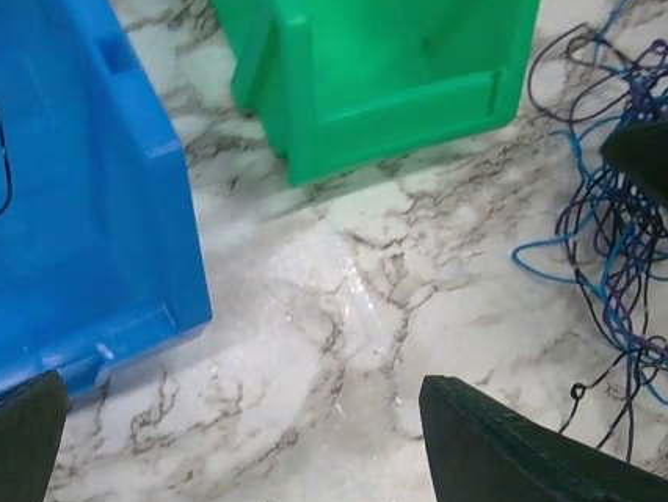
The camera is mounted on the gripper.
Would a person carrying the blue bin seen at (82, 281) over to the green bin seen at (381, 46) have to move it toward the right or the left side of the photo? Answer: right
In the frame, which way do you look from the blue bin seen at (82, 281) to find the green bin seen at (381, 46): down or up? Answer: up
